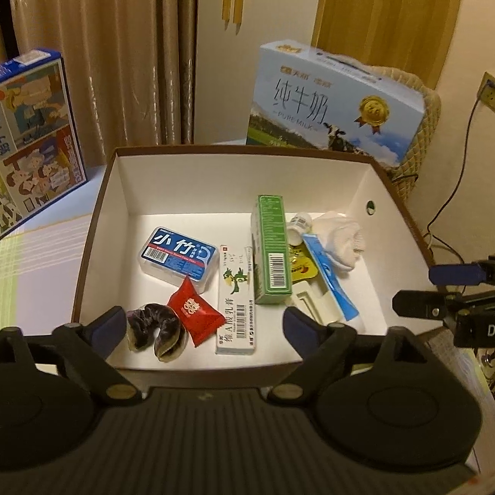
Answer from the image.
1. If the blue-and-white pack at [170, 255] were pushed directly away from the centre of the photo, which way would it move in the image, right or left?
Left.
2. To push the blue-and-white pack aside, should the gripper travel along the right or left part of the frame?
Left.
